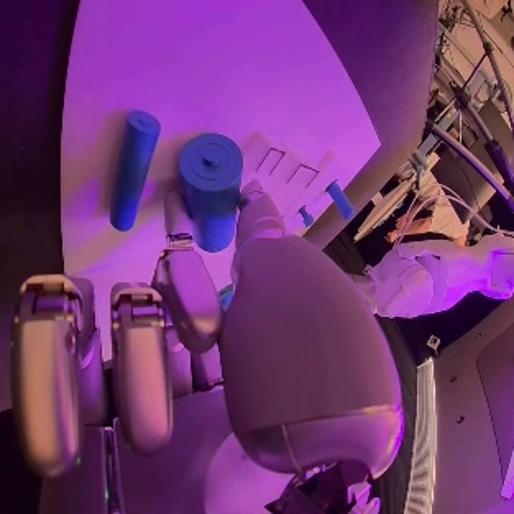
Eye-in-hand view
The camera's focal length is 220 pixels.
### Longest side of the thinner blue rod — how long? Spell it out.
five centimetres

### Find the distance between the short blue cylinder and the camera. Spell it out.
ten centimetres

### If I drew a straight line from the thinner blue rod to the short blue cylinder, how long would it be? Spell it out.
four centimetres

